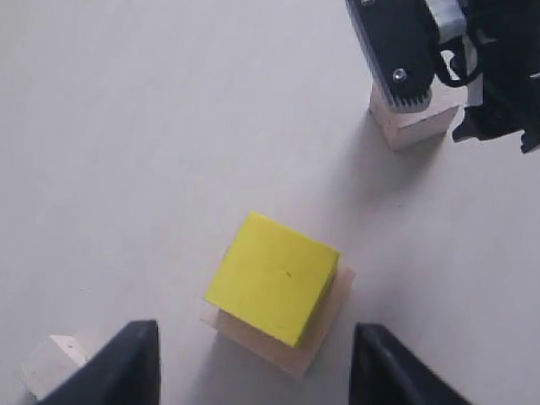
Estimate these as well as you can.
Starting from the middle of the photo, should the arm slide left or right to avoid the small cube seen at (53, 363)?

Right

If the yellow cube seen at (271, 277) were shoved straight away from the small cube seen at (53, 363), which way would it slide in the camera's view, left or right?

Right

